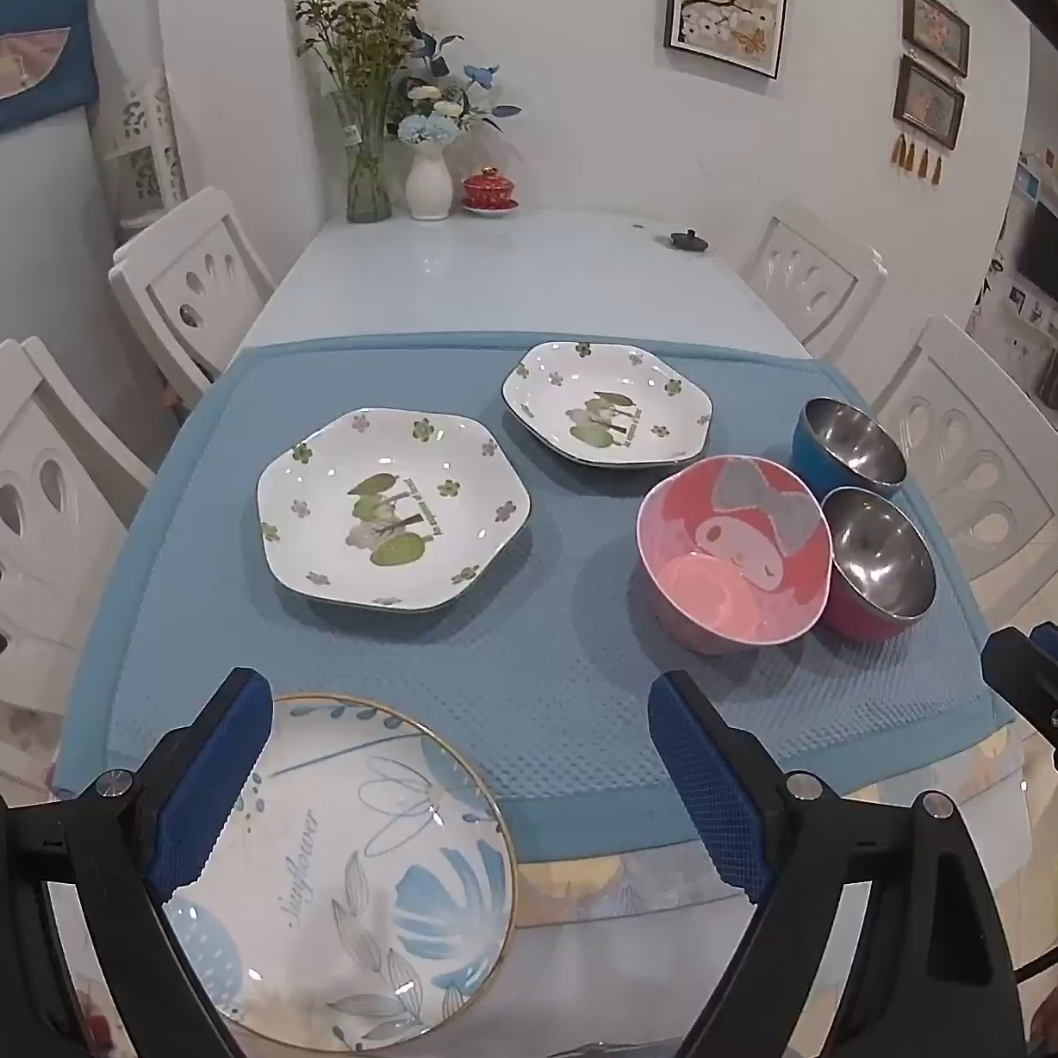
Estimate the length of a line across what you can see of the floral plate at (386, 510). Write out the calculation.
Real size: about 18.9 cm
Edges: (257, 494), (523, 524)
Size in pixels = sqrt((523 - 257)^2 + (524 - 494)^2) = 268 px
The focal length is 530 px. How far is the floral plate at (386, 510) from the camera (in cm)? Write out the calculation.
Depth = focal length * real size / size in pixels = 530 * 18.9 / 268 = 37.4 cm
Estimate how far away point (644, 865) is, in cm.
23.1
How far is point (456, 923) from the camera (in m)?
0.208
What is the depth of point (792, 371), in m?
0.520
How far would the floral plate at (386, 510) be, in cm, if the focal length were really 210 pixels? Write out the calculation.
Depth = focal length * real size / size in pixels = 210 * 18.9 / 268 = 14.8 cm
